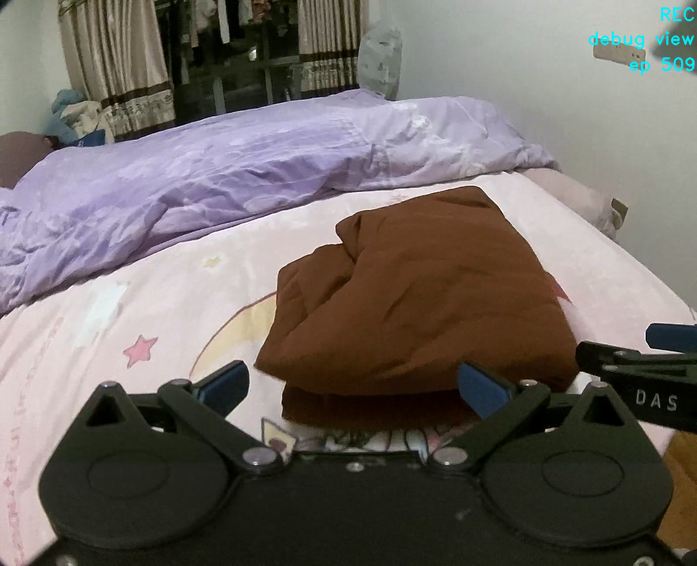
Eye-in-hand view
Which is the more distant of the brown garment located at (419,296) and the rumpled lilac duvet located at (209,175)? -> The rumpled lilac duvet.
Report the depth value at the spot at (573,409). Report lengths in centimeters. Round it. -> 7 centimeters.
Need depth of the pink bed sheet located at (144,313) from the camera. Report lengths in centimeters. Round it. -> 40 centimeters.
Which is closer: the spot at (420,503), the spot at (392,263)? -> The spot at (420,503).
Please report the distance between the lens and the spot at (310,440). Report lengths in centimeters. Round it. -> 25 centimeters.
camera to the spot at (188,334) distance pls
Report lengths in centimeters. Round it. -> 37 centimeters.
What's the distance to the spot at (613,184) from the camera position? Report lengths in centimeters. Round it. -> 98 centimeters.
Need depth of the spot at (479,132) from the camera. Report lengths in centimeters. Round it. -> 82 centimeters.
